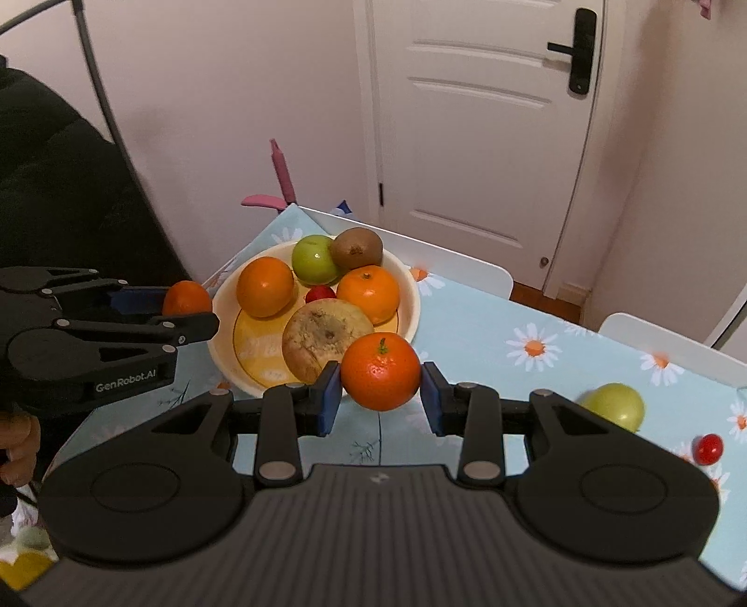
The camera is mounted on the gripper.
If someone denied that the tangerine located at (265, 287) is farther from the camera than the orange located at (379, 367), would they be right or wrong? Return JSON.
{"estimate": "wrong"}
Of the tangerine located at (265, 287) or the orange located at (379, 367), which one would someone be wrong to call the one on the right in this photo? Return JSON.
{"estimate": "the tangerine"}
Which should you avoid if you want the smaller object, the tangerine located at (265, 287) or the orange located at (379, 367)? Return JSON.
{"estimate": "the tangerine"}
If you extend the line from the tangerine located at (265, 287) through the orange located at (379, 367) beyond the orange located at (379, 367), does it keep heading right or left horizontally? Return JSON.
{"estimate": "right"}
